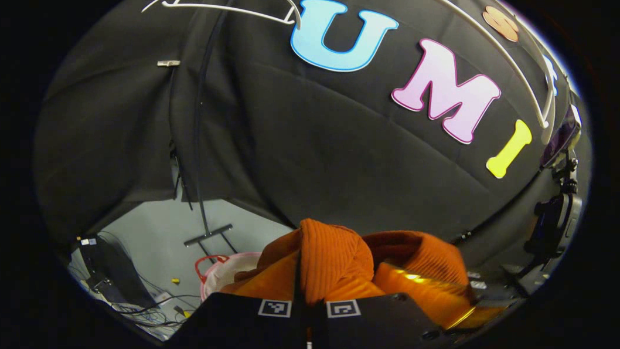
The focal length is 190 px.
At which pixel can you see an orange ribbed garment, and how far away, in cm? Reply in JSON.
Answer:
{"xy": [326, 254], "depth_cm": 10.5}

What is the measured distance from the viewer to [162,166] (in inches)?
30.64

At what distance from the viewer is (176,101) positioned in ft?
2.016

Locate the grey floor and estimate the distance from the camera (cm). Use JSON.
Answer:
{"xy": [170, 239], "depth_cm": 72.5}

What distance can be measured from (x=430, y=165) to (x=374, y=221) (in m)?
0.330

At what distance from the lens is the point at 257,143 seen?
0.661 metres

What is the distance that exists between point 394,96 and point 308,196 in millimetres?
508

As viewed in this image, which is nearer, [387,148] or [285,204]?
[387,148]

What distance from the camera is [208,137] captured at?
70.5 centimetres

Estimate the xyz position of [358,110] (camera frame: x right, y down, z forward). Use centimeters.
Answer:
(14.1, -20.8, 49.7)

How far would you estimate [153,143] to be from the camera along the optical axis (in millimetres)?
674

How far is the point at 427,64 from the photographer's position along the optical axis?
1.164 ft

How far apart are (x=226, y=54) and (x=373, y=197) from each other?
808mm

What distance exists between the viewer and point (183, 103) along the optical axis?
2.056 feet

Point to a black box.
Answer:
(111, 281)

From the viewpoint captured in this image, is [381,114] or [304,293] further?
[381,114]

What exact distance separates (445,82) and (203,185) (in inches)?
43.36

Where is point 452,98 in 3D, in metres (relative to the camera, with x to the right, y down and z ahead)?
(0.410, -0.241, 0.377)

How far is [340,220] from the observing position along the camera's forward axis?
75.2 cm

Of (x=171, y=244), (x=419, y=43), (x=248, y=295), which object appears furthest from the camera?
(x=171, y=244)
